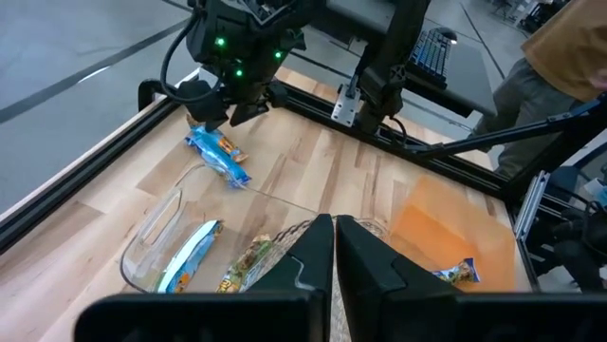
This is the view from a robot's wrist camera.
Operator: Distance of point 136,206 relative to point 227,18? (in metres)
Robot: About 0.27 meters.
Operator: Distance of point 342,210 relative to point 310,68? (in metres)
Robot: About 2.22 meters.
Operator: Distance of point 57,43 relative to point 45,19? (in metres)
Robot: About 0.31 meters.
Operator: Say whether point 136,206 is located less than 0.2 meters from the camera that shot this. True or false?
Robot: False.
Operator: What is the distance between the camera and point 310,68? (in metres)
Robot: About 2.55 meters.
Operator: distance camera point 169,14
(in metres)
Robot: About 2.59 meters.
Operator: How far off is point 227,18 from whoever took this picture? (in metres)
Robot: About 0.35 meters.
